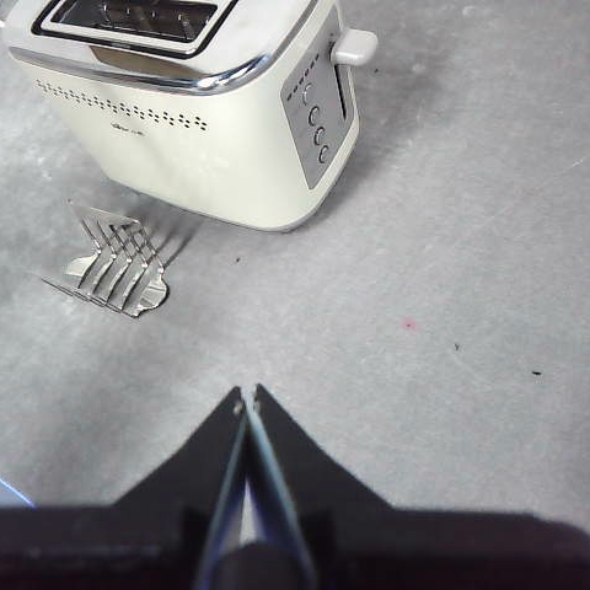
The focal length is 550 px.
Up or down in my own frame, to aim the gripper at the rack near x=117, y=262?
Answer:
down
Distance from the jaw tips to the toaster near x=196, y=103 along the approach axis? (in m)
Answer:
0.269 metres
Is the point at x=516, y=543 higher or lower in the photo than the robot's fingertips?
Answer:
lower
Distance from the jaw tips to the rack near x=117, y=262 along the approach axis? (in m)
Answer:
0.397 metres
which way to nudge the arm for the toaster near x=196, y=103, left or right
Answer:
left
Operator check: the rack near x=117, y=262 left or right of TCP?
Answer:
left
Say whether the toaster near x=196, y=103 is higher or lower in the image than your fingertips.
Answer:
higher
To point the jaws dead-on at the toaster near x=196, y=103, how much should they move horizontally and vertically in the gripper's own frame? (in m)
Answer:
left by 0.034 metres and up by 0.057 metres
